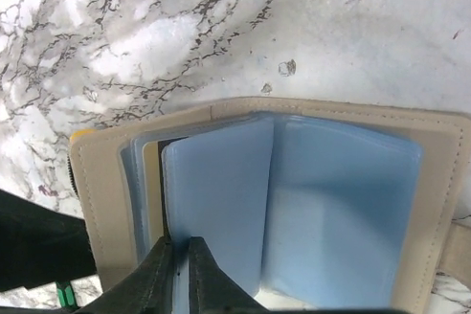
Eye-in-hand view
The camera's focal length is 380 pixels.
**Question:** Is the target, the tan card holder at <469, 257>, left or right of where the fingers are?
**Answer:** Right.

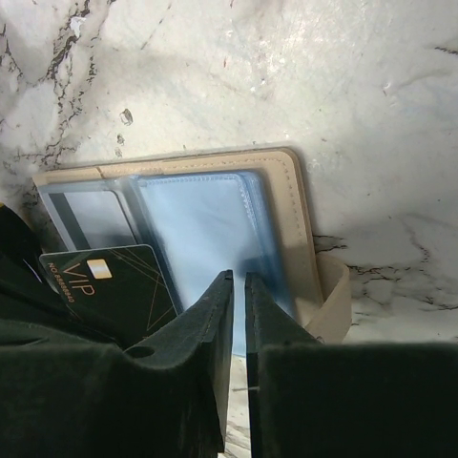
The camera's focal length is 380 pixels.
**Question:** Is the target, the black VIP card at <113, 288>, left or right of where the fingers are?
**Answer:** Left.

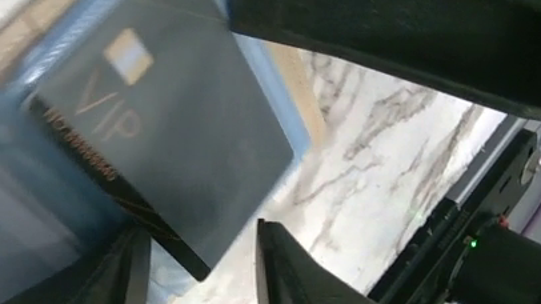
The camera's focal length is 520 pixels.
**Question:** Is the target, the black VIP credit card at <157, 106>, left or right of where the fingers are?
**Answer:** Left.

